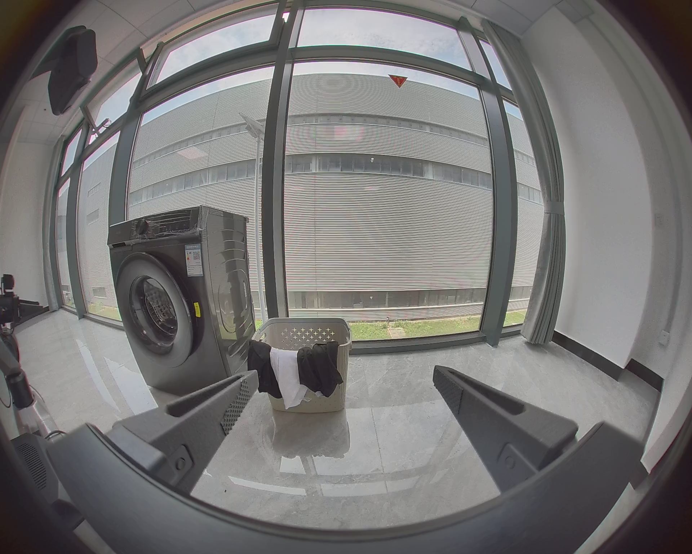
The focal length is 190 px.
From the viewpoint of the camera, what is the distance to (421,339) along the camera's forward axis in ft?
3.922

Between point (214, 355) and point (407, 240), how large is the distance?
1.119 metres

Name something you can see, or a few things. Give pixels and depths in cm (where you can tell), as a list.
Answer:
- curtain (550, 274)
- dark grey front-loading washing machine (180, 295): 50.5 cm
- beige laundry basket (305, 336): 85.8 cm

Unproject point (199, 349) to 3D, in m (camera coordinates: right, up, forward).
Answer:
(-0.563, -0.279, 0.581)

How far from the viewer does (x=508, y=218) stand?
94.6 cm

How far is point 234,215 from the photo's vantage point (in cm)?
74.0

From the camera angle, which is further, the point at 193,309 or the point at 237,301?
the point at 237,301

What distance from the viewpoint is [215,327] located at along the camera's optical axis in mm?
583

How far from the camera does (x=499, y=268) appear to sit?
3.473 ft

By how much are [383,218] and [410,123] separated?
0.649 metres

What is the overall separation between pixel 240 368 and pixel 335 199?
0.997 m

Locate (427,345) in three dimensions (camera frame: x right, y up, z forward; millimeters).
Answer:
(552, -455, 1152)

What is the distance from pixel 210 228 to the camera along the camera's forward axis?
0.560 metres

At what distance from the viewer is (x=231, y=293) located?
0.720 meters

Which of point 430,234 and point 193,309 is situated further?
point 430,234

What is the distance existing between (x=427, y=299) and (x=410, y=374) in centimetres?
48.6

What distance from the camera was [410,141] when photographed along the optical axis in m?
0.950

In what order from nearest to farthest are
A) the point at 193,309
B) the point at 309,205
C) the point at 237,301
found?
1. the point at 193,309
2. the point at 237,301
3. the point at 309,205
